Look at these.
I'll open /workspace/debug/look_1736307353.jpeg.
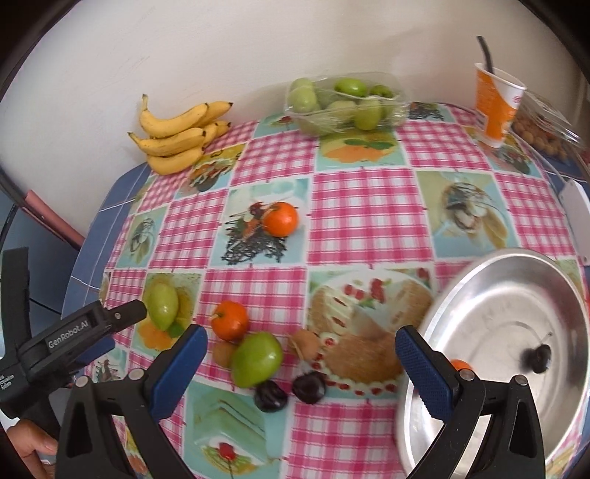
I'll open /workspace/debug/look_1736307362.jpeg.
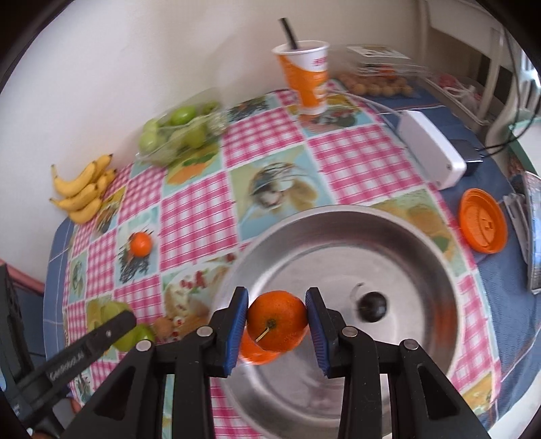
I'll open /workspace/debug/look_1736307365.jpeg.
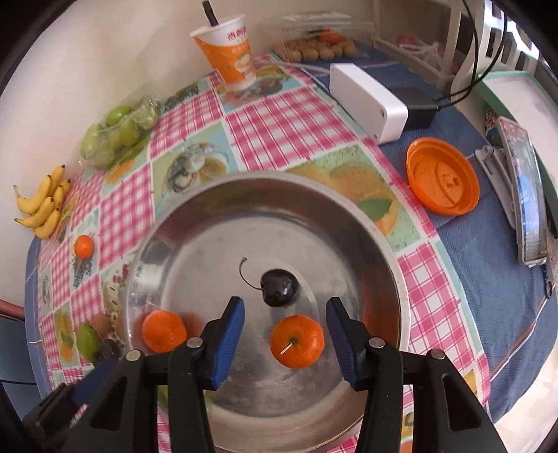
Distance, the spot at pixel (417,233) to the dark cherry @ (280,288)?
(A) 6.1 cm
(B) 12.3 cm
(B)
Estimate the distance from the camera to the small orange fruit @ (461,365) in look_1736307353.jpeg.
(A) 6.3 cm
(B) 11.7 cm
(B)
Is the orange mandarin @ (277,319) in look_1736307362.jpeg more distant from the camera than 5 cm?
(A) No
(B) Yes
(B)
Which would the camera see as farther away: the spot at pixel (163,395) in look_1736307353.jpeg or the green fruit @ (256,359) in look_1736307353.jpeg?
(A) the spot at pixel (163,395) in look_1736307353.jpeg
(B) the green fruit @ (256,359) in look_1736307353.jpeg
(B)
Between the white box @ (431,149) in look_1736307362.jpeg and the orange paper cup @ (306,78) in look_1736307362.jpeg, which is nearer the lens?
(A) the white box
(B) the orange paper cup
(A)
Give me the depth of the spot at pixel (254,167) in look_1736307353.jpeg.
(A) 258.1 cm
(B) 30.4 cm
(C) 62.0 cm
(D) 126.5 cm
(B)
